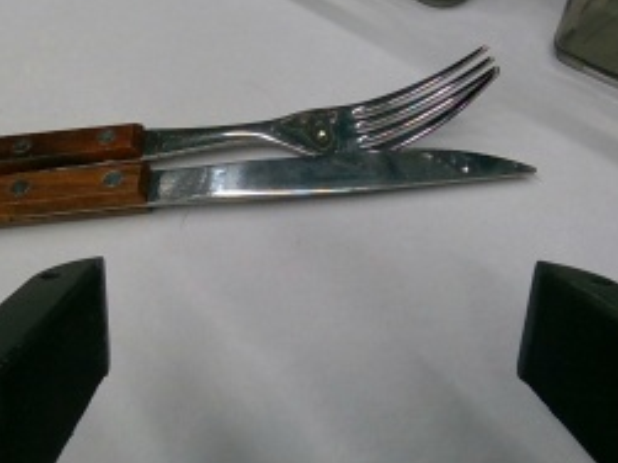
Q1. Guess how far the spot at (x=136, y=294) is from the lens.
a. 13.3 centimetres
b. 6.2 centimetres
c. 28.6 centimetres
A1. a.

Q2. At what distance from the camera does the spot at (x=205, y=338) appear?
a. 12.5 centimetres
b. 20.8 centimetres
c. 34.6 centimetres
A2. a.

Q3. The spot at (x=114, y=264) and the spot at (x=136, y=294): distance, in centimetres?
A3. 1.2 centimetres

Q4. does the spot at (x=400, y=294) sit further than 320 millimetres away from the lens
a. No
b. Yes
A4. a.

